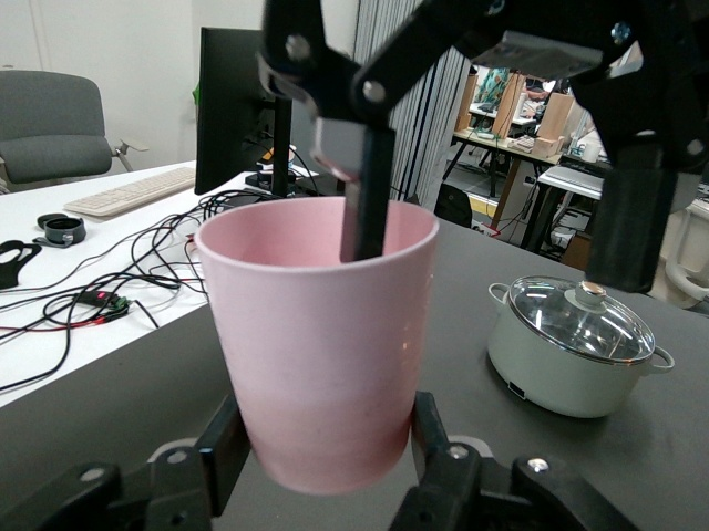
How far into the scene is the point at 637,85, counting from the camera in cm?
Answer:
15.0 centimetres
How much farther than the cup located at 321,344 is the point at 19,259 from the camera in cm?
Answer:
73.9 centimetres
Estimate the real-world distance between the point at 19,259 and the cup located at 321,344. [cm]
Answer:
99.0 centimetres
